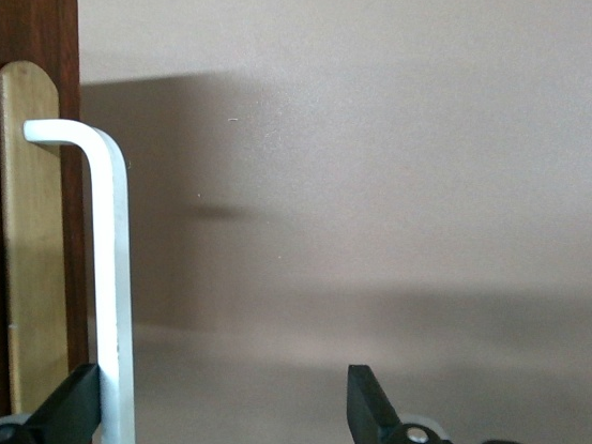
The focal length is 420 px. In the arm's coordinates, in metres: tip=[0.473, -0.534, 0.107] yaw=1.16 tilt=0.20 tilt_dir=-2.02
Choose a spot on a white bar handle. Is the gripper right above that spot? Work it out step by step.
White bar handle: at (105, 159)
Going straight down, the gripper lands at: (272, 296)
Gap right in the picture ≈ -0.030 m
Gap up in the picture ≈ 0.083 m
Picture right, in the arm's axes = (cos(yaw), sin(yaw)) = (cos(1.16), sin(1.16)) = (0.399, 0.917)
Picture up, in the arm's axes = (-sin(yaw), cos(yaw)) = (-0.917, 0.399)
Move = gap right · picture right + gap up · picture up = -0.030 · (0.399, 0.917) + 0.083 · (-0.917, 0.399) = (-0.088, 0.006) m
Target = tip + move = (0.473, -0.534) + (-0.088, 0.006) = (0.385, -0.528) m
Distance to move = √((-0.088)² + 0.006²) = 0.088 m
Lined up (within 0.02 m)? 0.088 ≥ 0.02, so no
